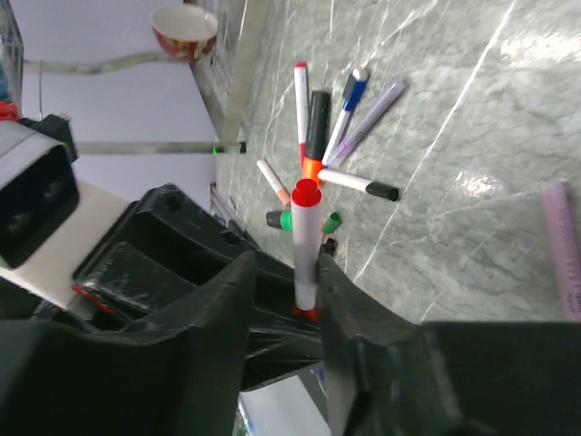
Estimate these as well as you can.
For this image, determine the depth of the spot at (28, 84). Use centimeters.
About 57.3 cm from the camera.
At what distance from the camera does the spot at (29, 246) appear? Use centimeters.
The depth is 14.0 cm.
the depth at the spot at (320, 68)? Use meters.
0.384 m, roughly.
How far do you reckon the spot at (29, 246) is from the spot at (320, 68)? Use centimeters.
About 32.6 cm, straight-line.
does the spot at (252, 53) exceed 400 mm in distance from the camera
Yes.
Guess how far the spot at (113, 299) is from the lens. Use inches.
Around 5.5 in.
